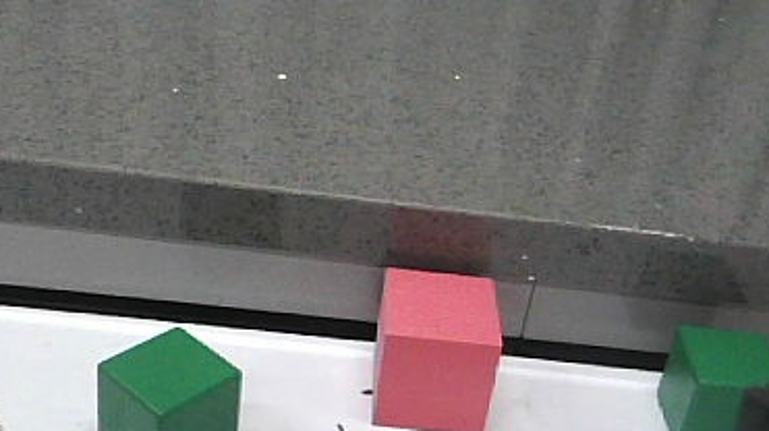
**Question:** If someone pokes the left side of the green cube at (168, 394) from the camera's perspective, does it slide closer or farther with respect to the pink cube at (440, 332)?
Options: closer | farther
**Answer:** closer

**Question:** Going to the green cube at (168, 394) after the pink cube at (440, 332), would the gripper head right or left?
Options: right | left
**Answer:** left

